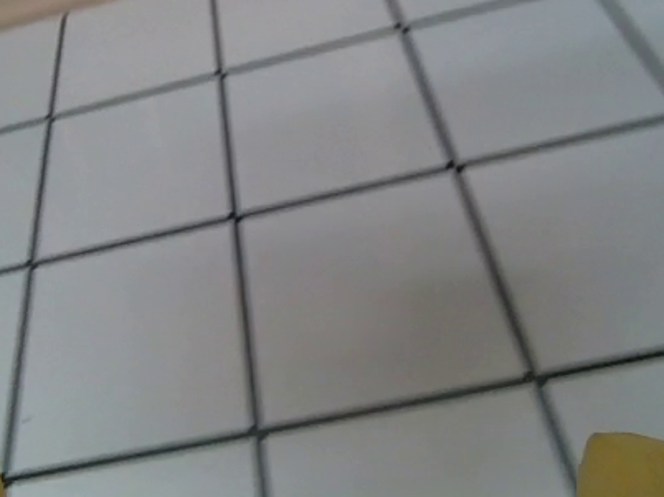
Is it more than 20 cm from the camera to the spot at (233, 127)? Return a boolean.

True

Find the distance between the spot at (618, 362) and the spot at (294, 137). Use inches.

My estimate is 6.7 in.

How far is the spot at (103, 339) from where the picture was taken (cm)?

It's roughly 26.9 cm from the lens.

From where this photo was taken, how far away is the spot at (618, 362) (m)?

About 0.236 m from the camera.

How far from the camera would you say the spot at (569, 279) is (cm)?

The depth is 25.6 cm.

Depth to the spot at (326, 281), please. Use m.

I'd say 0.269 m.

